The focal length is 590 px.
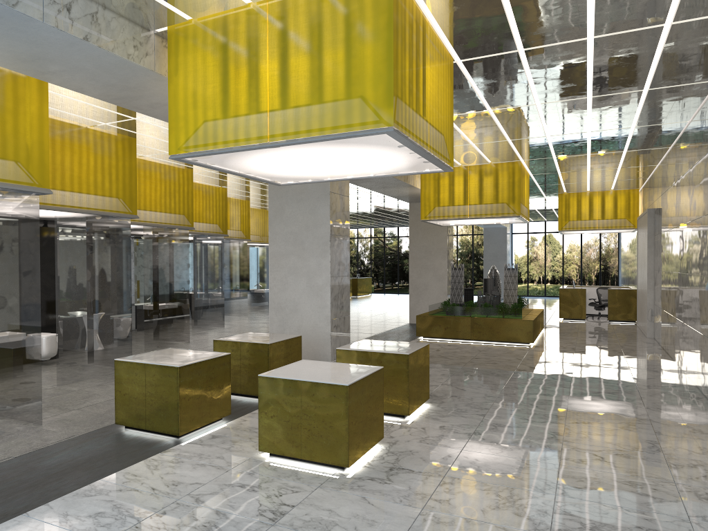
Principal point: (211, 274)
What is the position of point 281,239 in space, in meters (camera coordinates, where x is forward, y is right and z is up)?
(14.56, 1.74, 0.86)

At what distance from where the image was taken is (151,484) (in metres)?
7.17

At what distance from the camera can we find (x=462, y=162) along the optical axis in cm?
1896

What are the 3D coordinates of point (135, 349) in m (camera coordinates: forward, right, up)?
(18.62, -2.37, -2.37)

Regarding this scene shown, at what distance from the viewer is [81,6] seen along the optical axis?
23.1 feet

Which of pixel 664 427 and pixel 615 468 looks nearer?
pixel 615 468

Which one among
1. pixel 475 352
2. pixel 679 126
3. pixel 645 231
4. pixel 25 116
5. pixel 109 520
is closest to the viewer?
pixel 109 520

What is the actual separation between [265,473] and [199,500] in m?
1.20

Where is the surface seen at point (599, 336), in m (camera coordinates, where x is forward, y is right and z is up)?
(21.37, 14.08, -2.24)

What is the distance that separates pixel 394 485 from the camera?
709 cm

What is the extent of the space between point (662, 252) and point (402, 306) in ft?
60.2

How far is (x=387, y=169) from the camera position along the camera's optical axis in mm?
9219

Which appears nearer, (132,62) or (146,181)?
(132,62)

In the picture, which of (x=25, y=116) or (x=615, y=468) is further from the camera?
(x=25, y=116)

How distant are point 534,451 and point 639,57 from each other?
21.0 ft

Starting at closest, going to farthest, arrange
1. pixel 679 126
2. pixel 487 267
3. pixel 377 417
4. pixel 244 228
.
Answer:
pixel 377 417, pixel 679 126, pixel 244 228, pixel 487 267

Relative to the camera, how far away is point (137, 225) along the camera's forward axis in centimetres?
1756

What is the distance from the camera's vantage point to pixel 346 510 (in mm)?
6383

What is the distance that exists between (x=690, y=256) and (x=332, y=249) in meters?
8.09

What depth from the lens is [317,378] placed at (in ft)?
25.6

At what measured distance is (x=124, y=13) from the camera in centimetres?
757

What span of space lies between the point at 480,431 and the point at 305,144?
18.1 ft

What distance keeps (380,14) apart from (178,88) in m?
2.78
